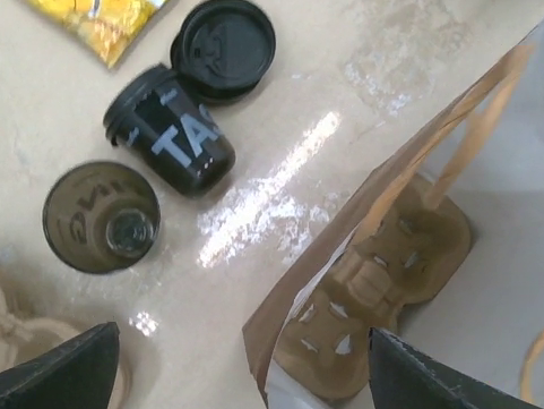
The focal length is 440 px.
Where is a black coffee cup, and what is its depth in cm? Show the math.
Pixel: (173, 141)
Endpoints: (124, 88), (216, 181)
Apparent span = √((216 − 124)² + (181 − 88)²) = 131 px
Physical span ≈ 10.5 cm
Distance = focal length × physical span / apparent span = 440 × 10.5 / 131 = 35.3 cm
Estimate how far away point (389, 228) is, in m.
0.43
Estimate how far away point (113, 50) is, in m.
0.43
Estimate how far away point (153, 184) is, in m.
0.43
